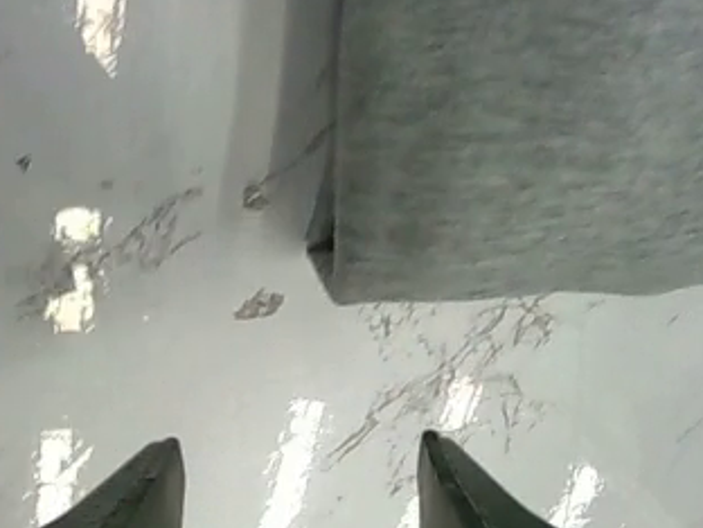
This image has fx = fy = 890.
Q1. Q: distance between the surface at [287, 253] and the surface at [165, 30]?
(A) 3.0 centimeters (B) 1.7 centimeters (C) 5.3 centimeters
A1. C

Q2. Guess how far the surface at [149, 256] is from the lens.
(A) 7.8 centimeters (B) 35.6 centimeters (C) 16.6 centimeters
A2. C

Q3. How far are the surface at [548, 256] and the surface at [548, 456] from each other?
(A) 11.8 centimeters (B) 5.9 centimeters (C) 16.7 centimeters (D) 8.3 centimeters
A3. A

